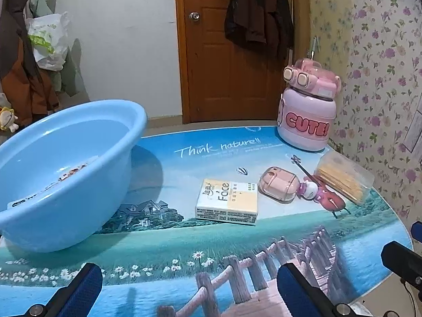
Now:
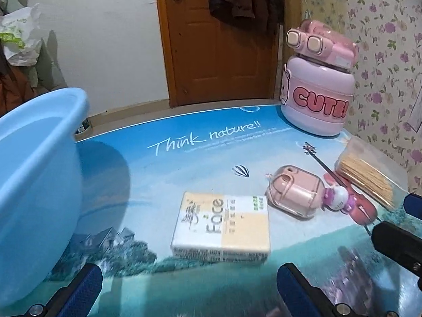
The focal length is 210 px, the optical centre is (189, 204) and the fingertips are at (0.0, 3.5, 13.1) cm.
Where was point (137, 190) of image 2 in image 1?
[168, 179]
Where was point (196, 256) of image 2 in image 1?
[211, 214]
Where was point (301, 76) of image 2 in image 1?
[292, 104]
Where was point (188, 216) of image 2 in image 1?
[206, 191]
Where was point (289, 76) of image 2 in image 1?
[283, 103]
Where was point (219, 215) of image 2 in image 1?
[226, 191]
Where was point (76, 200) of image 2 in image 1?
[125, 184]
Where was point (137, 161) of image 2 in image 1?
[167, 160]
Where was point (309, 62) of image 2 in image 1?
[299, 93]
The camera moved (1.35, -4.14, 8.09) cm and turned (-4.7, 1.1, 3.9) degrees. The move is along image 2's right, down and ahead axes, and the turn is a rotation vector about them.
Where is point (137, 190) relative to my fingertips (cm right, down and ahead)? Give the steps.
In image 1: (168, 179)
Lens distortion: small
Corrected for the turn = (168, 179) rotated by (4.7, -1.1, -3.9) degrees = (161, 163)
Shift in y = 163 - 190 = -27 px
Pixels from centre = 163 - 204 = -41 px
Depth = (focal length * move down - pixels from centre * move ahead) / shift = (210 * (-4.14) - (-41) * 8.09) / (-27) = (-869.4 - (-331.69)) / (-27) = -537.71 / (-27) = 19.9 cm
Right of the camera = (x - centre x) * depth / focal length = (137 - 189) * 19.9 / 210 = -4.9 cm
Down from the camera = (y - centre y) * depth / focal length = (190 - 204) * 19.9 / 210 = -1.3 cm
Offset = (right, down, depth) - fingertips = (-4.9, -1.3, 19.9) - (0.0, 3.5, 13.1) = (-4.9, -4.8, 6.8) cm
Between the fingers? no
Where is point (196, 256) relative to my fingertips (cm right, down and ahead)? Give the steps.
In image 1: (211, 214)
Lens distortion: small
Corrected for the turn = (211, 214) rotated by (4.7, -1.1, -3.9) degrees = (207, 195)
Shift in y = 195 - 256 = -61 px
Pixels from centre = 195 - 204 = -9 px
Depth = (focal length * move down - pixels from centre * move ahead) / shift = (210 * (-4.14) - (-9) * 8.09) / (-61) = (-869.4 - (-72.81)) / (-61) = -796.59 / (-61) = 13.1 cm
Right of the camera = (x - centre x) * depth / focal length = (196 - 189) * 13.1 / 210 = 0.4 cm
Down from the camera = (y - centre y) * depth / focal length = (256 - 204) * 13.1 / 210 = 3.2 cm
Offset = (right, down, depth) - fingertips = (0.4, 3.2, 13.1) - (0.0, 3.5, 13.1) = (0.4, -0.3, 0.0) cm
Between the fingers? yes
